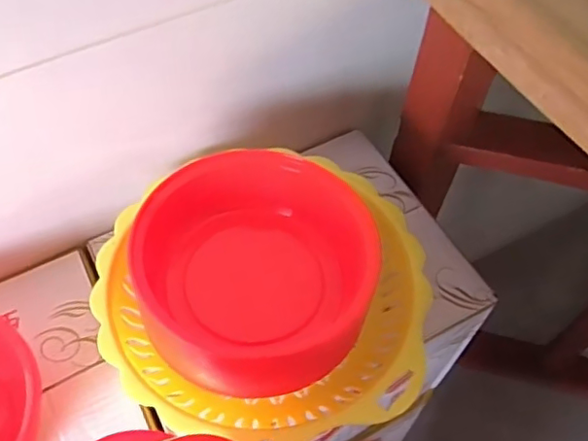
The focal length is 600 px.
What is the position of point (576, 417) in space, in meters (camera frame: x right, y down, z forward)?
(0.469, 0.327, 1.011)

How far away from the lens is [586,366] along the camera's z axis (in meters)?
0.970

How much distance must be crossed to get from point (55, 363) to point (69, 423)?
0.052 meters

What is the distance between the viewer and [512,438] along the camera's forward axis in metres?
1.072

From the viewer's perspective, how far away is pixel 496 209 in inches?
56.91

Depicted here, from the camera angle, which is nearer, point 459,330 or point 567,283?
point 459,330

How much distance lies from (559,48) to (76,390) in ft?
1.380

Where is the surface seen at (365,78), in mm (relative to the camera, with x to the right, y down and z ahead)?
(70, -139, 586)

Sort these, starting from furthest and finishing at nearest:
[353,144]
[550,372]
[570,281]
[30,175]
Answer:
[570,281] → [550,372] → [353,144] → [30,175]

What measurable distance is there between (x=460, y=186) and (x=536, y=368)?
1.953ft

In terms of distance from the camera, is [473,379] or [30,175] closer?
[30,175]

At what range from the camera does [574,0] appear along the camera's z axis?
33.9cm

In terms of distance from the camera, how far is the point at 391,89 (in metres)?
0.594

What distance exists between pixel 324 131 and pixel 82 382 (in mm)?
337

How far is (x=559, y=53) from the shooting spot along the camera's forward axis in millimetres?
336

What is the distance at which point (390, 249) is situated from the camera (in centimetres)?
49.2

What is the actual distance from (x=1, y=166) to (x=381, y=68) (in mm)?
366

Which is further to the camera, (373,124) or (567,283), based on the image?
(567,283)

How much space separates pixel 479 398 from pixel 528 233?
47.9cm

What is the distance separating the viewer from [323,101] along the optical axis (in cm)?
60.1

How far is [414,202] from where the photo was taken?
56.9 cm

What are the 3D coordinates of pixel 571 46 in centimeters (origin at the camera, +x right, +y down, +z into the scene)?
(14.9, -9.4, 32.7)

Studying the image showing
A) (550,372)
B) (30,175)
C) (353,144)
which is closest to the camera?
(30,175)
